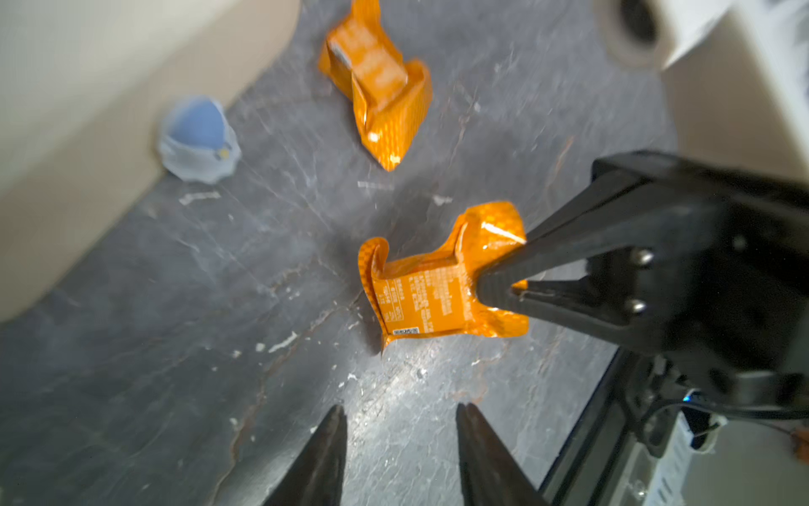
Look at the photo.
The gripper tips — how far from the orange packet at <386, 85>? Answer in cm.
15.9
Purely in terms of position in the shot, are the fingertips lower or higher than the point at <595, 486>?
higher
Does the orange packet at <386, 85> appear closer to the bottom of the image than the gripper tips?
no
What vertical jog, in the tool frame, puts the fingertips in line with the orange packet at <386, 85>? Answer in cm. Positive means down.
-9.6
